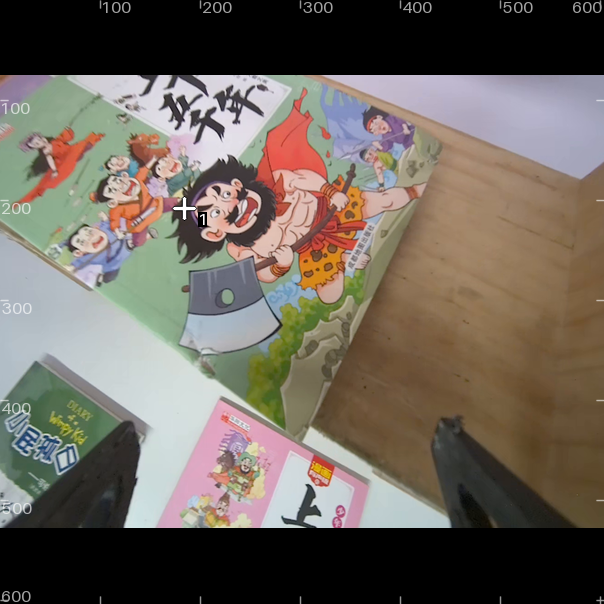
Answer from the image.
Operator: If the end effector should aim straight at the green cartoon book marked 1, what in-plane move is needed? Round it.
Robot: left by 5 centimetres / up by 4 centimetres
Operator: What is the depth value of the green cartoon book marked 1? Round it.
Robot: 16 centimetres
